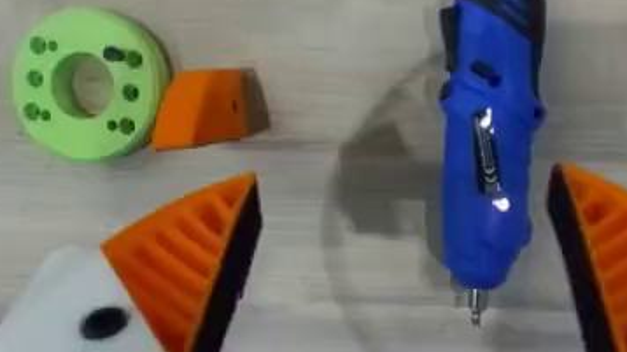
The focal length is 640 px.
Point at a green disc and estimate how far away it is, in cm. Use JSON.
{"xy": [77, 34], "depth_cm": 36.3}
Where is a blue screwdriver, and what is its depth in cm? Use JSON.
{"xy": [494, 20], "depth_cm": 32.5}
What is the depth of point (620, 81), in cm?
35.9
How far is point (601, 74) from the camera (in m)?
0.360
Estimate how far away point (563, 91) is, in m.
0.362
